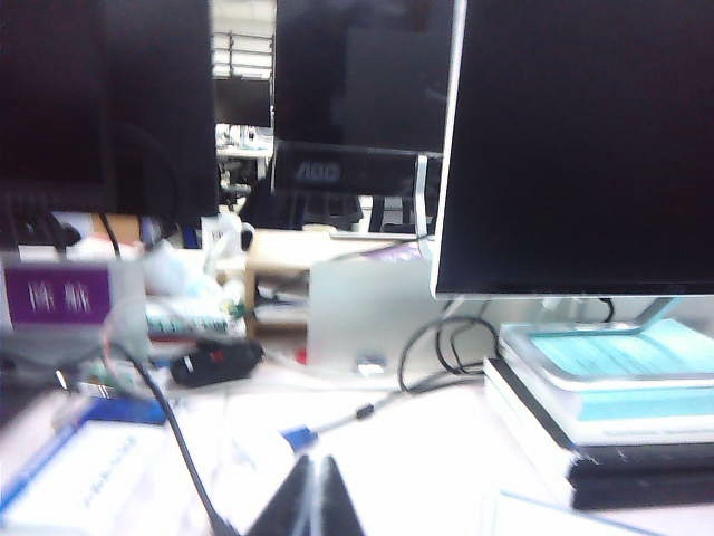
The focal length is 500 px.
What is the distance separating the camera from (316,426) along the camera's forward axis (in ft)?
1.869

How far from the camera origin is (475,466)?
0.524 m

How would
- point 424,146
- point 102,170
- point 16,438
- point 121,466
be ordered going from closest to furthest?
point 121,466, point 16,438, point 102,170, point 424,146

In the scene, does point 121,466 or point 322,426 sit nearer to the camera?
point 121,466

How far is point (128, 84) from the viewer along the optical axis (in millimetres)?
622

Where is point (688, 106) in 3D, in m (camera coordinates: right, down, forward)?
(0.306, -0.155, 0.483)

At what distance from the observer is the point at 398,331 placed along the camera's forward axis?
27.11 inches

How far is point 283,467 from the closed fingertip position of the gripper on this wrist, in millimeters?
442

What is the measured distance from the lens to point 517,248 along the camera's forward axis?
492 mm

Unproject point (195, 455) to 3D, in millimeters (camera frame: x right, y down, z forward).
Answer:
(-171, 186, 510)

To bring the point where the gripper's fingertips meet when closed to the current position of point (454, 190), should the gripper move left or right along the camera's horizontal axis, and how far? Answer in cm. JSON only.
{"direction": "right", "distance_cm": 9.0}

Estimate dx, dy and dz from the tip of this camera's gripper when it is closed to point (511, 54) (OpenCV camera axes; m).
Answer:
(0.133, -0.221, 0.338)

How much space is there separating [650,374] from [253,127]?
376.5 cm

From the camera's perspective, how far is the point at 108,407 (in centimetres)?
53.7

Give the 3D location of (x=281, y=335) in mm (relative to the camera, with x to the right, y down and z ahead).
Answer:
(-125, 98, 747)

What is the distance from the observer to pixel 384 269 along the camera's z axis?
0.657m

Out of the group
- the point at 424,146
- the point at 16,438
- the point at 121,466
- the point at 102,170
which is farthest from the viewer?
the point at 424,146

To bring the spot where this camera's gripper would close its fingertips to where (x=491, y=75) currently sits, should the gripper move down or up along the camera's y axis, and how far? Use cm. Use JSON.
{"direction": "up", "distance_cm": 20.4}

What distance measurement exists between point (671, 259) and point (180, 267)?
1.998ft

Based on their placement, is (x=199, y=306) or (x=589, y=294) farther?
(x=199, y=306)

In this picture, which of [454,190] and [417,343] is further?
[417,343]

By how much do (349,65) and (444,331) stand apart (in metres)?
0.405

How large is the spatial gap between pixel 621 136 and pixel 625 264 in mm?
130

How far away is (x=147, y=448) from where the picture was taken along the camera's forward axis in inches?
18.91

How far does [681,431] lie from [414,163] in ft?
1.625

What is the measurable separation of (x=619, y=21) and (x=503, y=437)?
432 millimetres

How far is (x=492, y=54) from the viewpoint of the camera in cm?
43.0
